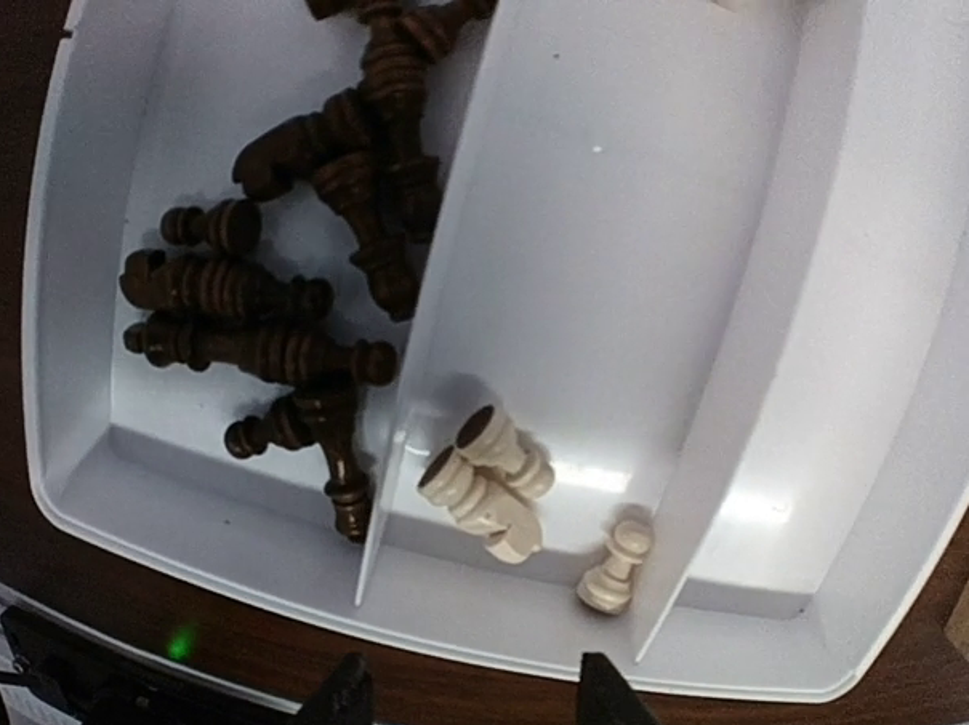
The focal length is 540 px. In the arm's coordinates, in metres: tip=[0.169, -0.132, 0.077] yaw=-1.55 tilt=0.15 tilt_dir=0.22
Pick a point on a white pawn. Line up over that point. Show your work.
White pawn: pixel (486, 439)
Going straight down, the gripper lands at: (482, 534)
Offset right in the image ≈ 0.001 m
Offset up in the image ≈ 0.028 m
Image right, in the arm's axes = (cos(yaw), sin(yaw)) = (cos(-1.55), sin(-1.55)) = (0.021, -1.000)
Image up, in the arm's axes = (-sin(yaw), cos(yaw)) = (1.000, 0.021)
Move = offset right * image right + offset up * image up = 0.001 * (0.021, -1.000) + 0.028 * (1.000, 0.021) = (0.028, 0.000) m
Goal = tip + move = (0.169, -0.132) + (0.028, 0.000) = (0.197, -0.132) m
Length of the move = sqrt(0.028^2 + 0.000^2) = 0.028 m
Lined up already (within 0.02 m)? 0.028 >= 0.02, so no
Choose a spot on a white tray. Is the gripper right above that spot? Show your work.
White tray: pixel (700, 263)
Going straight down, the gripper lands at: (482, 534)
Offset right in the image ≈ 0.058 m
Offset up in the image ≈ 0.075 m
Image right, in the arm's axes = (cos(yaw), sin(yaw)) = (cos(-1.55), sin(-1.55)) = (0.021, -1.000)
Image up, in the arm's axes = (-sin(yaw), cos(yaw)) = (1.000, 0.021)
Move = offset right * image right + offset up * image up = 0.058 * (0.021, -1.000) + 0.075 * (1.000, 0.021) = (0.076, -0.056) m
Goal = tip + move = (0.169, -0.132) + (0.076, -0.056) = (0.245, -0.188) m
Length of the move = sqrt(0.076^2 + (-0.056)^2) = 0.094 m
Lined up (within 0.02 m)? 0.094 >= 0.02, so no
